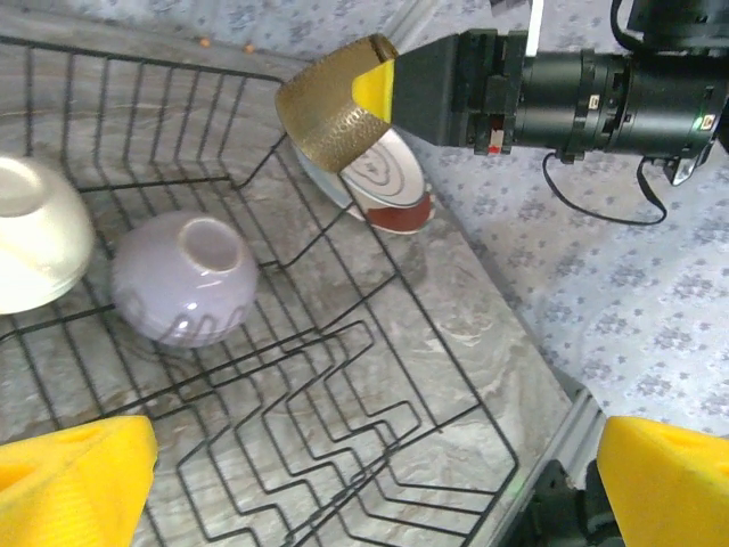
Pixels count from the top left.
Per the wrist feed, pointing the jaws at the olive-brown dimpled cup at 333,130 needs a move up.
Horizontally, the glossy glazed lilac bowl at 186,270 is offset from the gripper to the left.
Projected onto the approach axis, the distance from the fingertips to the olive-brown dimpled cup at 333,130 comes to 9.4in.
Measured from the fingertips, the cream bowl at 47,228 is 11.2in away.
Relative to the camera, the glossy glazed lilac bowl at 186,270 sits at a depth of 12.5in.
